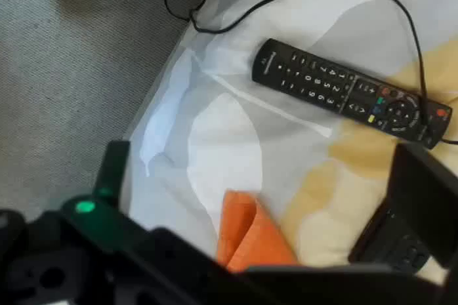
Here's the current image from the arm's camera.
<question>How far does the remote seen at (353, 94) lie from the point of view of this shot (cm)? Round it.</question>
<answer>52cm</answer>
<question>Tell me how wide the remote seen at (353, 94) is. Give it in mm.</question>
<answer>48mm</answer>
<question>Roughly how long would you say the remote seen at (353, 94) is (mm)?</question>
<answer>212mm</answer>
